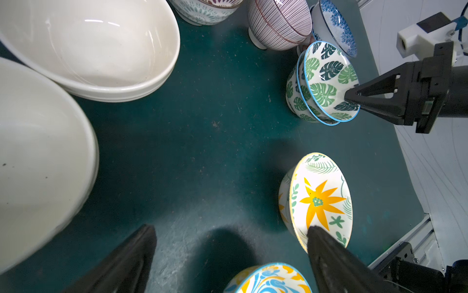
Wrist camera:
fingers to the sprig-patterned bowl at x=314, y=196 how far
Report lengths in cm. 20.1 cm
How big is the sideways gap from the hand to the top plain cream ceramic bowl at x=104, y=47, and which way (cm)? left 13.0 cm
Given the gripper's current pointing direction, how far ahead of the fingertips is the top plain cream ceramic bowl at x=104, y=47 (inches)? 5.1 in
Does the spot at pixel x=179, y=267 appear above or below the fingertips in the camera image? below
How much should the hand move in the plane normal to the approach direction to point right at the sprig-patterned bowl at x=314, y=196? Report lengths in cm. right 12.6 cm, then down 9.3 cm
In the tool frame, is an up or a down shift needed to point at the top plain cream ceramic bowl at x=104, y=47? up
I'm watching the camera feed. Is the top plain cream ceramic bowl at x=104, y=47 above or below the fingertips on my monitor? above
